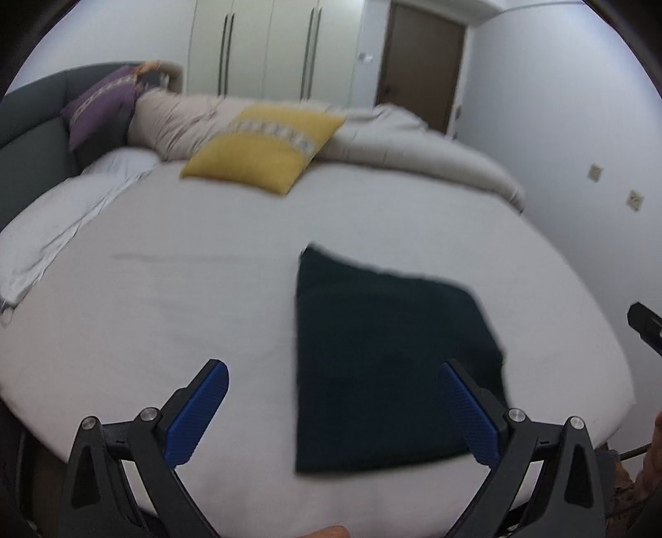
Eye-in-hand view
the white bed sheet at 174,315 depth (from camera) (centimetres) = 31
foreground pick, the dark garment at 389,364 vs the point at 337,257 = dark garment at 389,364
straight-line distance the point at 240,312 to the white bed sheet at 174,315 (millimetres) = 101
